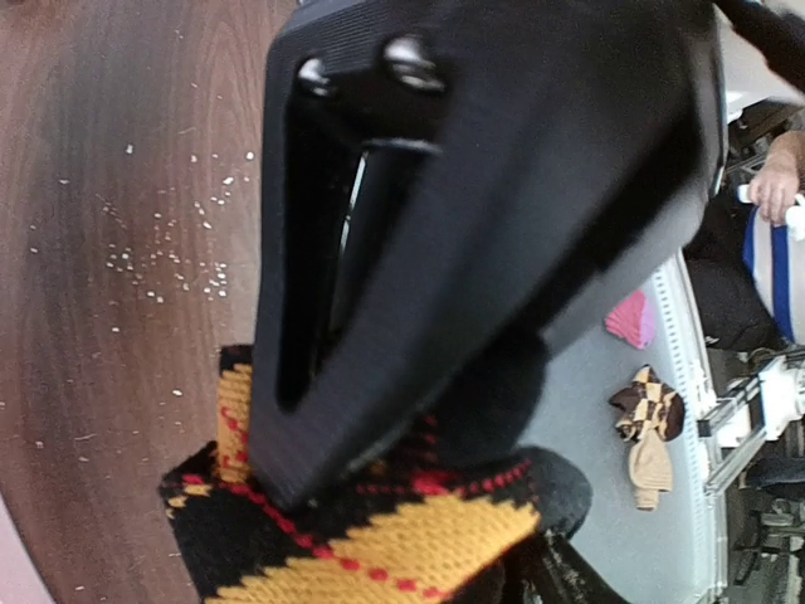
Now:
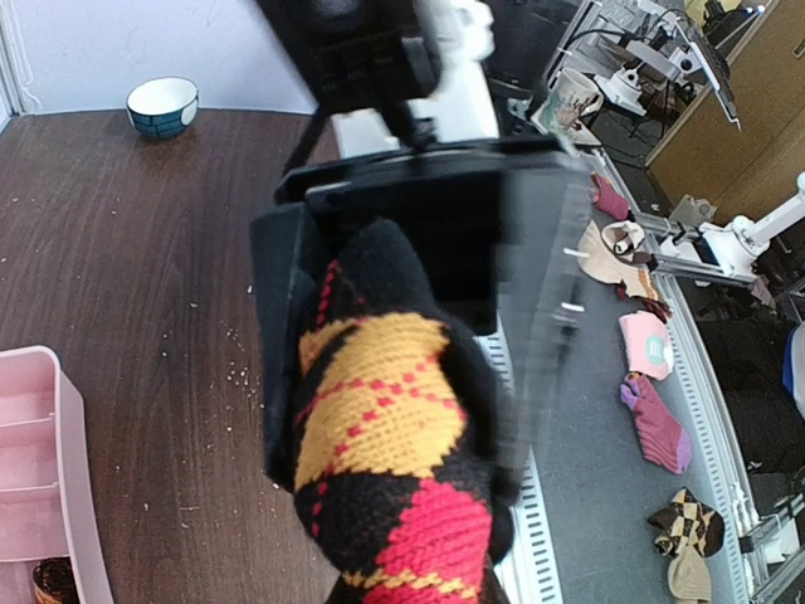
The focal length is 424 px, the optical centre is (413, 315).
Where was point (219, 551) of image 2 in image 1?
[128, 482]
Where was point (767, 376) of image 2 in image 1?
[728, 250]
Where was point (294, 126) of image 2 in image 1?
out of view
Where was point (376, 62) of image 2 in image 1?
moved
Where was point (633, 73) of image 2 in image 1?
out of view
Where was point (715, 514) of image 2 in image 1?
[675, 394]
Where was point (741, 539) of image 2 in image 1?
[699, 422]
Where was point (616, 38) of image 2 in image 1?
out of view
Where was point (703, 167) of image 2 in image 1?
hidden
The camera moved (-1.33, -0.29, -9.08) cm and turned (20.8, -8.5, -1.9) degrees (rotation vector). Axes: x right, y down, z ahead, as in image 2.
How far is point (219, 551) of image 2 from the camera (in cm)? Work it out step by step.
Match in image 1: (128, 482)
Lens distortion: too large to triangulate
Estimated depth ≈ 32.1 cm
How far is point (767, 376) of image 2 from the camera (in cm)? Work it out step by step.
Match in image 1: (728, 250)
Lens distortion: too large to triangulate
Estimated depth ≈ 73.2 cm
